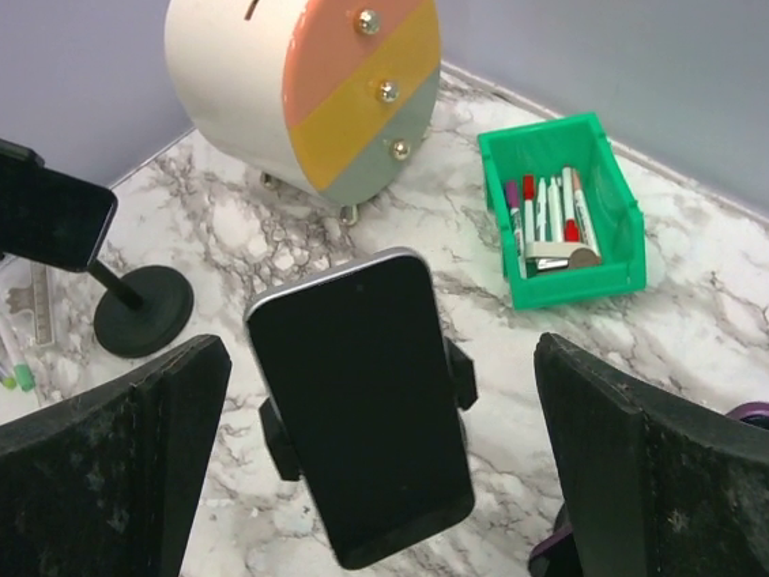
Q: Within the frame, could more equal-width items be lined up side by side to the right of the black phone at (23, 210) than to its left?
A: yes
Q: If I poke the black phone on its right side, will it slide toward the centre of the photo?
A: no
